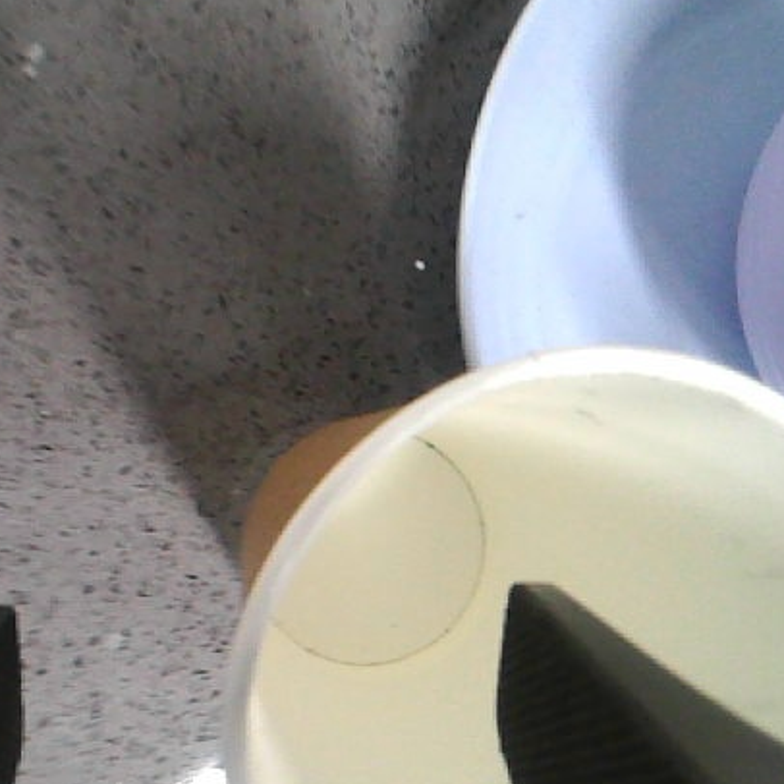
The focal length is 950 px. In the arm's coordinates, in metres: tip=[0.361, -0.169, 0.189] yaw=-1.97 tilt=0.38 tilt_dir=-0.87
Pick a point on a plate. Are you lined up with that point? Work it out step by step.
Plate: at (636, 105)
Going straight down, the gripper lands at: (261, 656)
Offset right in the image ~ 0.113 m
Offset up in the image ~ 0.103 m
Image right, in the arm's axes = (cos(yaw), sin(yaw)) = (cos(-1.97), sin(-1.97)) = (-0.389, -0.921)
Image up, in the arm's axes = (-sin(yaw), cos(yaw)) = (0.921, -0.389)
Move = offset right * image right + offset up * image up = 0.113 * (-0.389, -0.921) + 0.103 * (0.921, -0.389) = (0.051, -0.144) m
New position = tip + move = (0.361, -0.169) + (0.051, -0.144) = (0.412, -0.313) m
Length of the move = sqrt(0.051**2 + (-0.144)**2) = 0.153 m
Lined up (within 0.02 m)? 0.153 >= 0.02, so no
